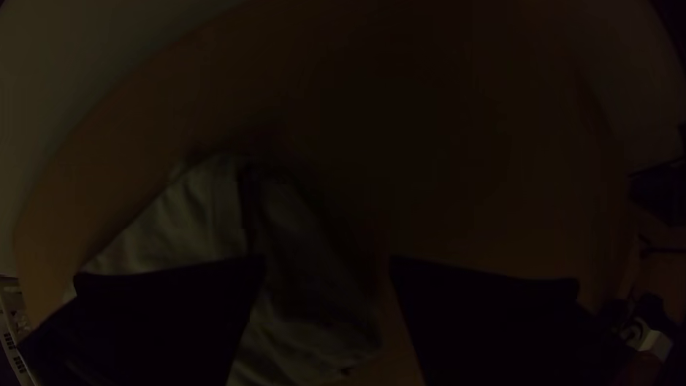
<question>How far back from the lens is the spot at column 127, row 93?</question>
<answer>23.2 cm</answer>
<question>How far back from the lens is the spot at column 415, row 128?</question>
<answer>24.0 cm</answer>
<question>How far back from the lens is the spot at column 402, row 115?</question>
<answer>24.2 cm</answer>
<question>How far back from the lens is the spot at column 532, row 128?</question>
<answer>25.9 cm</answer>
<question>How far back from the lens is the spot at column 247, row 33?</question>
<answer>25.4 cm</answer>
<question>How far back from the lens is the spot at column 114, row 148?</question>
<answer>21.4 cm</answer>
